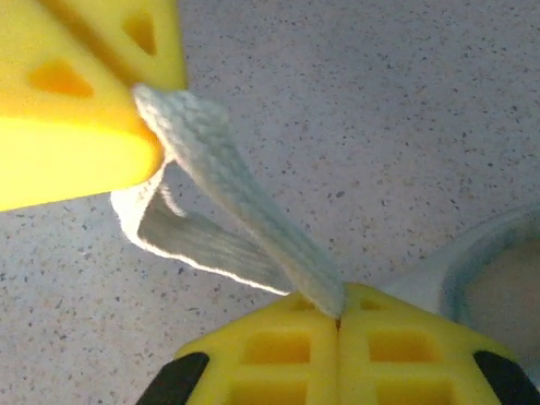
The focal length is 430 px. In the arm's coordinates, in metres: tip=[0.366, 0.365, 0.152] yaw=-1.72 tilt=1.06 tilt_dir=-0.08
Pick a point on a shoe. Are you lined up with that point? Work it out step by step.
Shoe: pixel (495, 278)
Spot straight below the gripper: (339, 306)
Error right in the image ≈ 0.062 m
Error up in the image ≈ 0.042 m
Image right, in the arm's axes = (cos(yaw), sin(yaw)) = (cos(-1.72), sin(-1.72)) = (-0.149, -0.989)
Image up, in the arm's axes = (-sin(yaw), cos(yaw)) = (0.989, -0.149)
Move = error right × image right + error up × image up = 0.062 × (-0.149, -0.989) + 0.042 × (0.989, -0.149) = (0.032, -0.068) m
New position = tip + move = (0.366, 0.365) + (0.032, -0.068) = (0.398, 0.297) m
Length of the move = √(0.032² + (-0.068)²) = 0.075 m
Lined up (within 0.02 m)? 0.075 ≥ 0.02, so no
